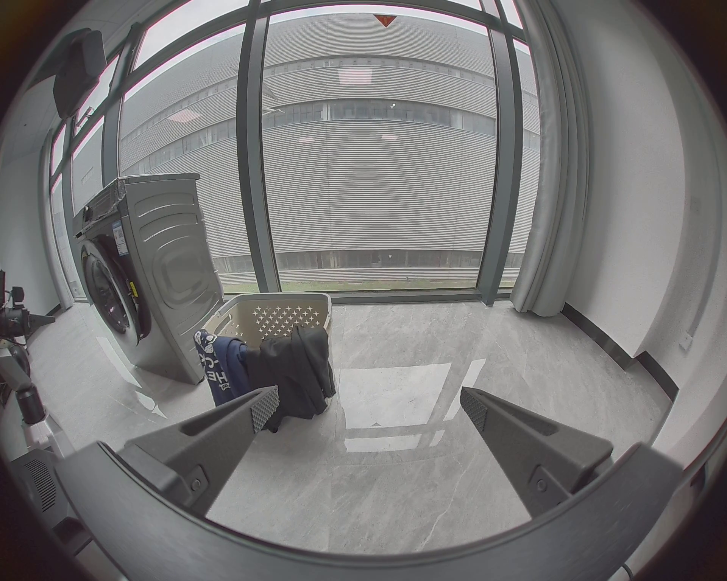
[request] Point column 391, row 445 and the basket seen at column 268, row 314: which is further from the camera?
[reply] The basket seen at column 268, row 314
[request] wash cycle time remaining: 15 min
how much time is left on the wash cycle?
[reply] There are 15 minutes left on the wash cycle.
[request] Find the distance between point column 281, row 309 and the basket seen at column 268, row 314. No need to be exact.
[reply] 62 mm
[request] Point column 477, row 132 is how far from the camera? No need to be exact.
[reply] 892 mm
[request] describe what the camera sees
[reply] A gripper's two dark jaws point into a room with a grey tiled floor, where a laundry basket with clothes draped over it sits near a washing machine by tall windows.
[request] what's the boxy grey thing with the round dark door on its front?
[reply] a washing machine
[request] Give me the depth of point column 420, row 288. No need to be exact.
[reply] 1361 mm
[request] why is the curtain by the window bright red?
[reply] It isn't red, the curtain is grey.
